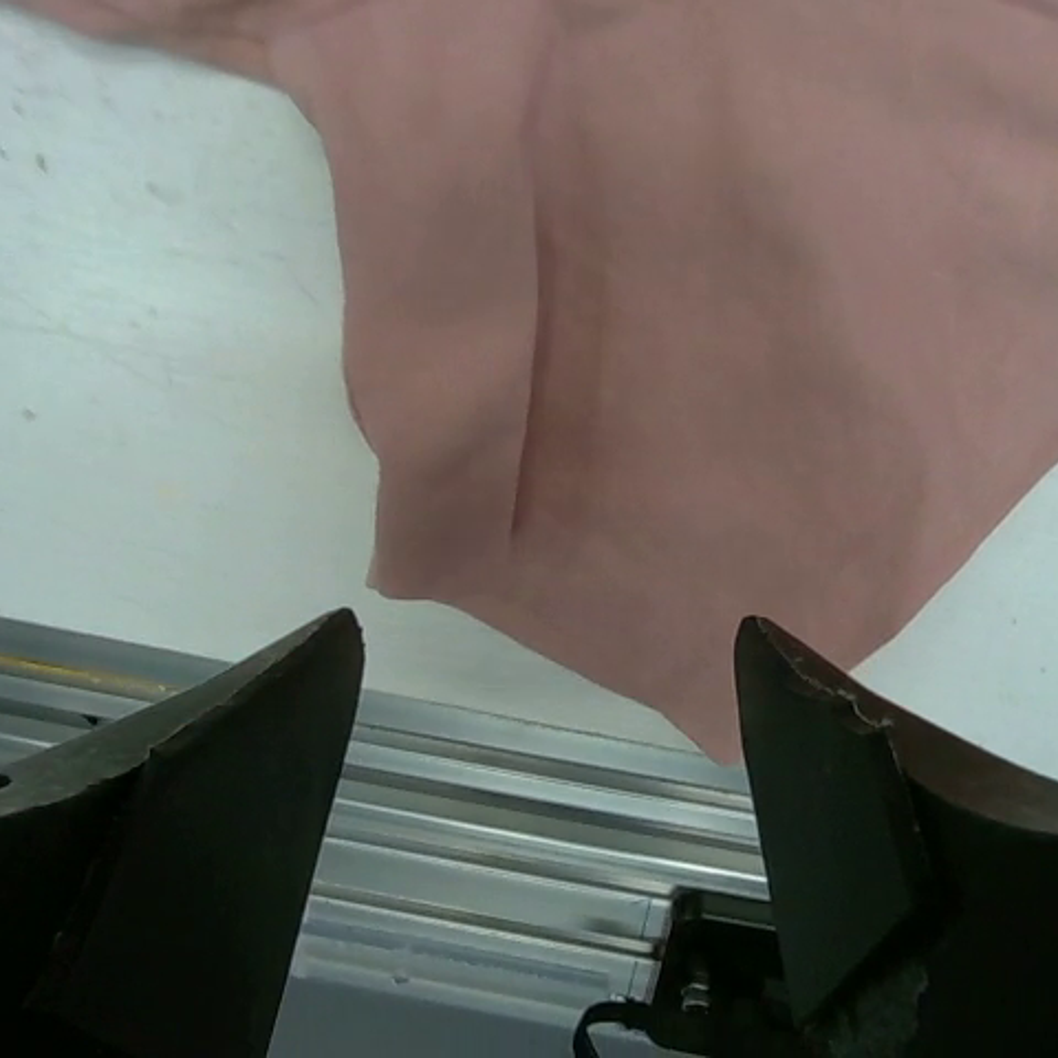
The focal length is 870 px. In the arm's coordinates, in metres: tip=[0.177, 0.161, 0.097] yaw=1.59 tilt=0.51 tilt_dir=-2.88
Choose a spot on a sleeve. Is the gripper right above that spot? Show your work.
Sleeve: at (605, 397)
Where the gripper would land: (599, 489)
Gap right in the image ≈ 0.000 m
Gap up in the image ≈ 0.024 m
Image right, in the arm's axes = (cos(yaw), sin(yaw)) = (cos(1.59), sin(1.59)) = (-0.019, 1.000)
Image up, in the arm's axes = (-sin(yaw), cos(yaw)) = (-1.000, -0.019)
Move = gap right × image right + gap up × image up = 0.000 × (-0.019, 1.000) + 0.024 × (-1.000, -0.019) = (-0.024, 0.000) m
New position = tip + move = (0.177, 0.161) + (-0.024, 0.000) = (0.153, 0.161) m
Distance to move = √((-0.024)² + 0.000²) = 0.024 m
Lined up (within 0.02 m)? 0.024 ≥ 0.02, so no
